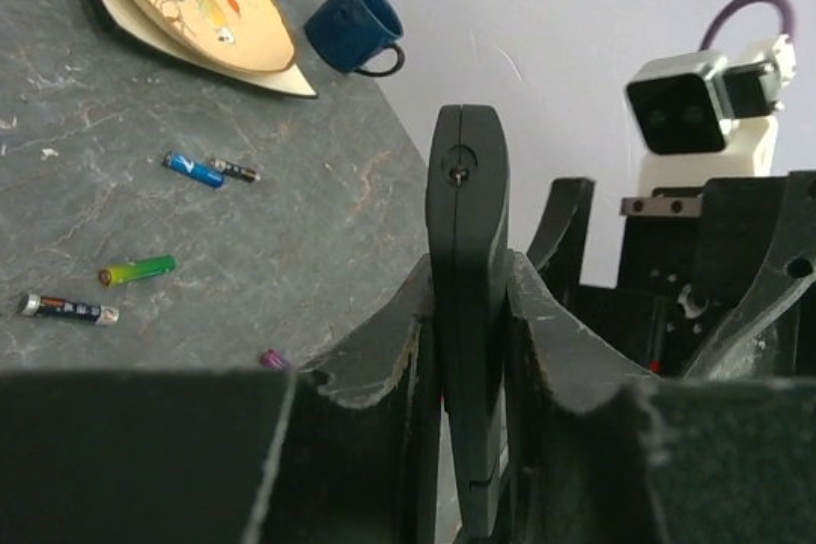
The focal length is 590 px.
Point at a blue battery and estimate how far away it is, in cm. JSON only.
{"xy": [178, 161], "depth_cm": 40.1}
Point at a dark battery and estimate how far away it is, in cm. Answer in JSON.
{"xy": [33, 305], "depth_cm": 27.3}
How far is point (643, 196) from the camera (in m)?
0.282
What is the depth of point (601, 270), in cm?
79.2
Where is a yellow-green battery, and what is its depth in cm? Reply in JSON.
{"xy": [137, 270], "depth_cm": 32.7}
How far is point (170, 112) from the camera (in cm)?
43.4
